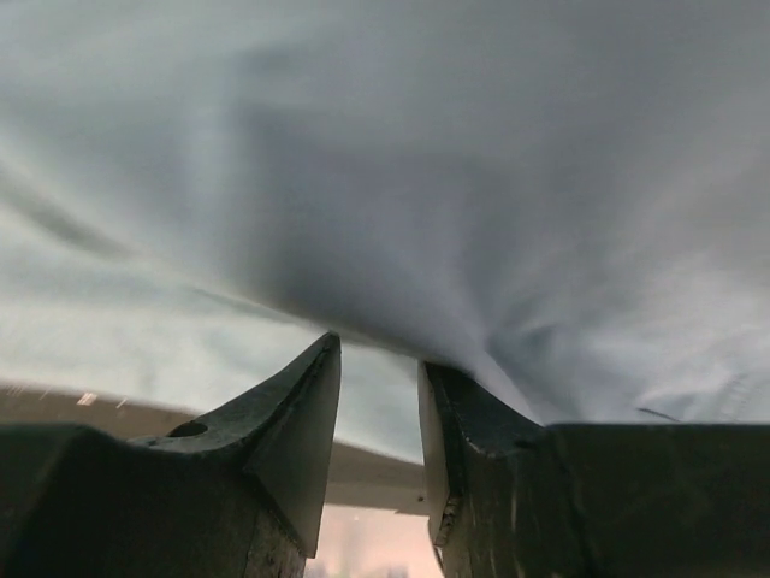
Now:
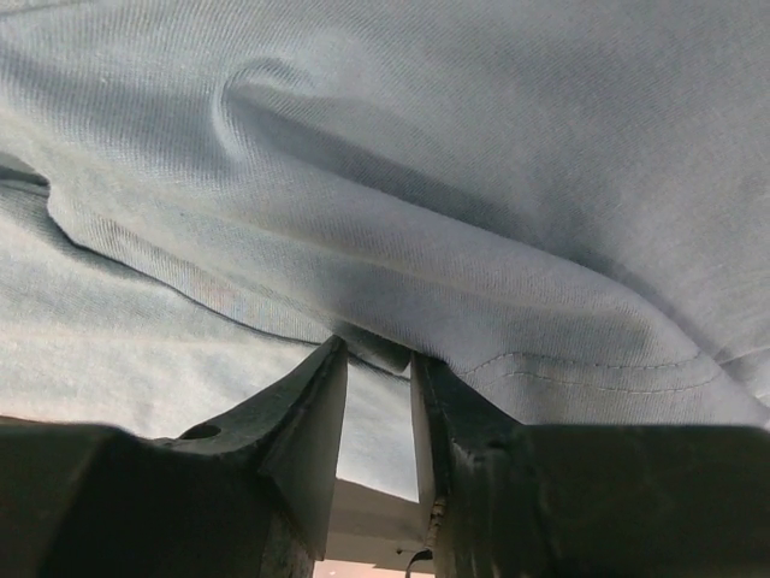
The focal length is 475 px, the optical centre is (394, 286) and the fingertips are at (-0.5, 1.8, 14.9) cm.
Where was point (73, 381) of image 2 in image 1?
[78, 353]
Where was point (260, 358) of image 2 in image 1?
[260, 334]
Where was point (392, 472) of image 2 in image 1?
[395, 436]
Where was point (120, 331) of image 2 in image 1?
[122, 309]
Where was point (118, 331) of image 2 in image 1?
[120, 309]
